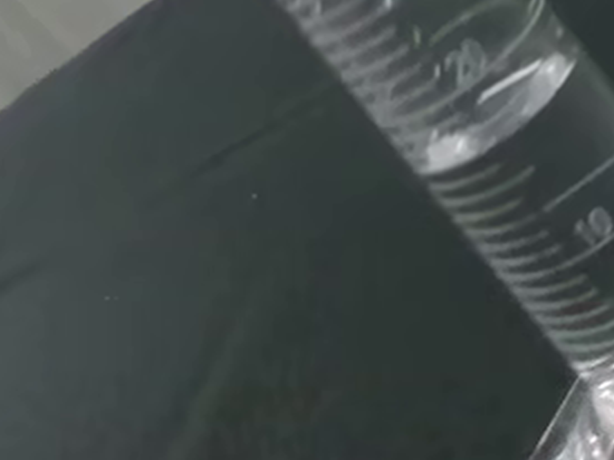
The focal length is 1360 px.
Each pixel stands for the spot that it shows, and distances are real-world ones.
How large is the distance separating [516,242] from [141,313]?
0.249m

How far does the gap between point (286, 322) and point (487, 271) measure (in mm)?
66

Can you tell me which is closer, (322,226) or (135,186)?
(322,226)

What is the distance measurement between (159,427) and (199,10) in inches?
16.34

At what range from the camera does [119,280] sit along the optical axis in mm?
459

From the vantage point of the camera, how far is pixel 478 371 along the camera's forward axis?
26.4 centimetres

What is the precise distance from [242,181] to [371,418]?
0.189 metres

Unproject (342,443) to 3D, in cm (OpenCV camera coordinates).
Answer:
(0.7, 4.3, 27.6)

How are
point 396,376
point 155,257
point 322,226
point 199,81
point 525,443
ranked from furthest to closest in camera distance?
point 199,81
point 155,257
point 322,226
point 396,376
point 525,443

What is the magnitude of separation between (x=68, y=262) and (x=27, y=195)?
0.151m

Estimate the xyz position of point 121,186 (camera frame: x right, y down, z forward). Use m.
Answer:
(-0.075, -0.018, 0.554)

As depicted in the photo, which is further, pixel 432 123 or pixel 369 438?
pixel 369 438

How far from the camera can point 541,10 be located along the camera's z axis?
17.9 centimetres

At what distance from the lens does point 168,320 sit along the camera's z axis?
398mm

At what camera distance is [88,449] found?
0.361 metres

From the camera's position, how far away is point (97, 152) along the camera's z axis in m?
0.631

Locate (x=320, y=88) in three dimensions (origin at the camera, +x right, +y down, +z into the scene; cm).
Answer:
(0.4, -4.9, 47.7)

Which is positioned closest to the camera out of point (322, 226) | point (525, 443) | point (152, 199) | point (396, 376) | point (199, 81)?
point (525, 443)

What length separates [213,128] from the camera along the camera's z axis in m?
0.529

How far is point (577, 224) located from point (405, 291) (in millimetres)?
133

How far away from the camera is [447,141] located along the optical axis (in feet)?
0.582

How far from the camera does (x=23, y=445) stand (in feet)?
1.306
